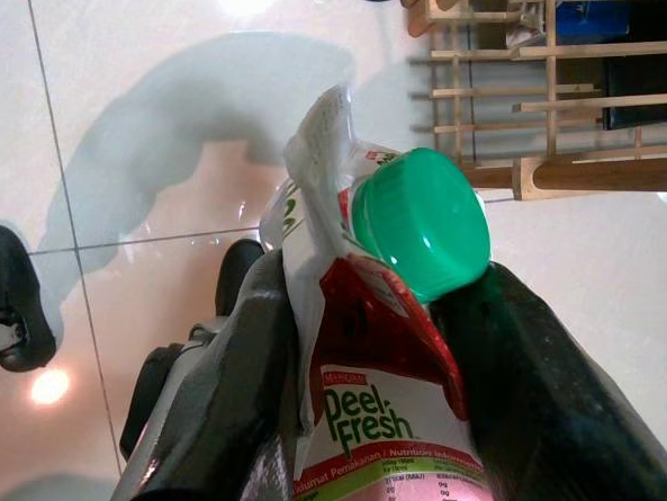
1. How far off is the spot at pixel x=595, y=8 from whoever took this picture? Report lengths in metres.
Approx. 0.466 metres.
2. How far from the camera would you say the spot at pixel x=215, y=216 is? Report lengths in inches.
Approx. 24.5 inches.
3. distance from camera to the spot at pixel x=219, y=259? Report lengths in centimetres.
Approx. 63.6 centimetres.
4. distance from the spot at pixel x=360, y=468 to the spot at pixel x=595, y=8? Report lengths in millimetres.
Approx. 553 millimetres.
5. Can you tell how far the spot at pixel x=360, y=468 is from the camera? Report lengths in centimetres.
Approx. 8.5 centimetres.
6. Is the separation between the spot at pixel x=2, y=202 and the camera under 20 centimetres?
No.
